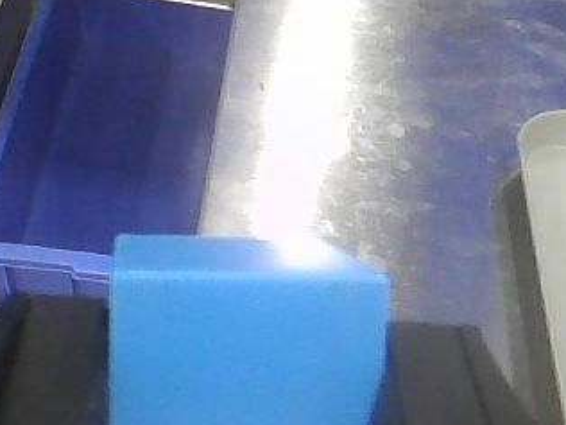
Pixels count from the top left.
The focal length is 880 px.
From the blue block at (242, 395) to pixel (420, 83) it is 360 mm.
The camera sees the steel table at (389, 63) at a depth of 457 mm.
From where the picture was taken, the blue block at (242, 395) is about 107 mm away.
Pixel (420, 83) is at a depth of 449 mm.
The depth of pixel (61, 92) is 1047 mm.
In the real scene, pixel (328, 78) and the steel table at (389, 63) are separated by 36 mm, point to point.
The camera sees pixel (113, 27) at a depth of 1113 mm.
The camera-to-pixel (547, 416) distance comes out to 334 mm.
